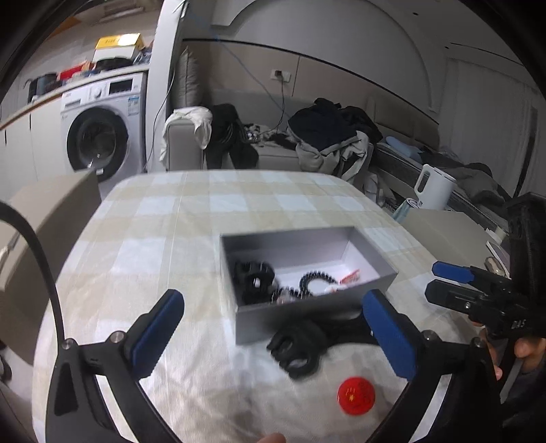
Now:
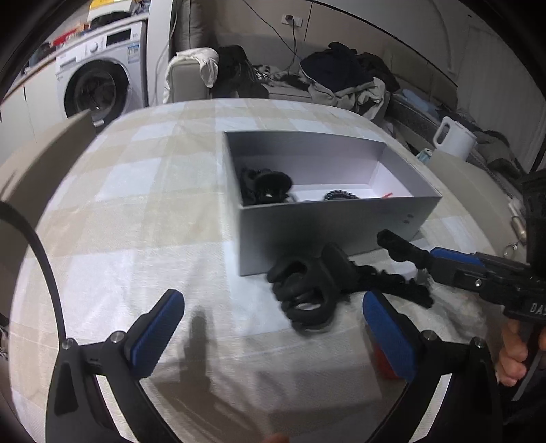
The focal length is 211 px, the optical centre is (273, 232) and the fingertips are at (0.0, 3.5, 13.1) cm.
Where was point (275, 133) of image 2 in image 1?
[263, 234]
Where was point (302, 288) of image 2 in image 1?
[293, 353]
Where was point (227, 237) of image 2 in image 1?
[226, 316]
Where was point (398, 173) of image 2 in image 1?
[364, 253]
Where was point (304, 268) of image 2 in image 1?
[292, 339]
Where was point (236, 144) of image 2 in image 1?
[230, 244]
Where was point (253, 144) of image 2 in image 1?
[244, 244]
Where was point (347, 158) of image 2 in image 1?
[321, 243]
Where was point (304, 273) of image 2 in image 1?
[292, 341]
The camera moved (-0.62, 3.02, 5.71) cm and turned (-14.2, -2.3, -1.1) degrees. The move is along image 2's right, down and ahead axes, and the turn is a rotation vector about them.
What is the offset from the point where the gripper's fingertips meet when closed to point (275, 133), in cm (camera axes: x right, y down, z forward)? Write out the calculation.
Match in image 1: (263, 234)
Lens distortion: too large to triangulate
Depth: about 16.8 cm
Right of the camera: about 0.2 cm
Down from the camera: about -8.6 cm
From the fingertips = (right, down, depth) - fingertips = (0.2, -8.6, 16.8) - (0.0, 3.5, 13.1) = (0.2, -12.1, 3.7) cm
Would the fingertips close on that exact spot? no
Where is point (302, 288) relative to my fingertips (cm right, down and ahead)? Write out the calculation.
Match in image 1: (293, 353)
Lens distortion: too large to triangulate
Depth: about 11.9 cm
Right of the camera = (x - centre x) * depth / focal length = (302 - 273) * 11.9 / 211 = 1.6 cm
Down from the camera = (y - centre y) * depth / focal length = (288 - 232) * 11.9 / 211 = 3.2 cm
From the fingertips = (right, down, depth) - fingertips = (1.6, 3.2, 11.9) - (0.0, 3.5, 13.1) = (1.6, -0.3, -1.2) cm
Would the fingertips close on that exact spot? yes
